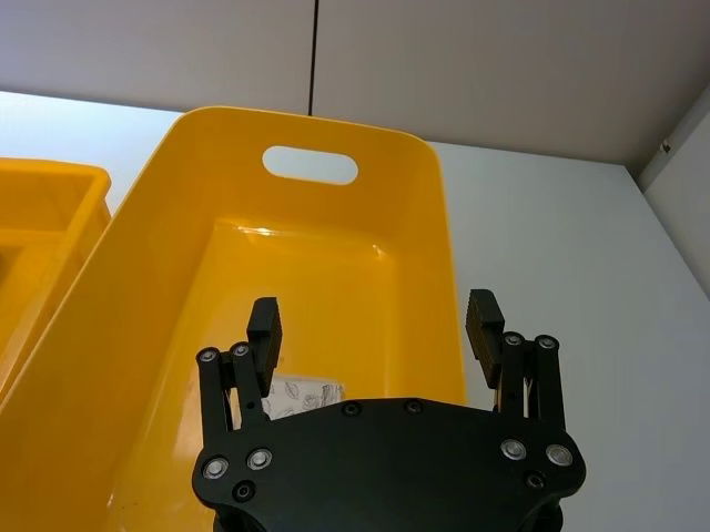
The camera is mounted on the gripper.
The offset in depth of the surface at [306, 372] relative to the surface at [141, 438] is 0.044 metres.
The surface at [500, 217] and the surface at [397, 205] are 0.143 metres apart.
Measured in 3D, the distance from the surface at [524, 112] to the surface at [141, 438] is 0.490 metres.
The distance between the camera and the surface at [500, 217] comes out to 0.459 metres.
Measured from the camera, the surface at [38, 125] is 0.471 metres away.
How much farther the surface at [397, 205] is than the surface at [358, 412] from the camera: 0.254 metres.
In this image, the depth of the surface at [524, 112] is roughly 0.497 metres.
